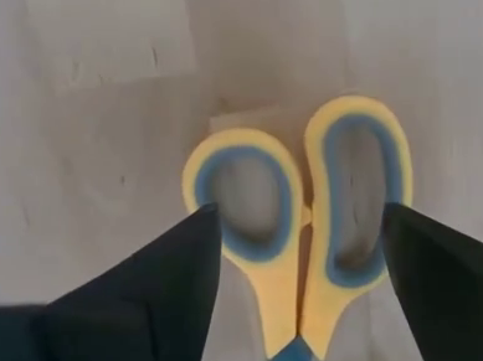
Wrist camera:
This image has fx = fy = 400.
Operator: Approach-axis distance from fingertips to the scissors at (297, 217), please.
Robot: 2.6 centimeters.
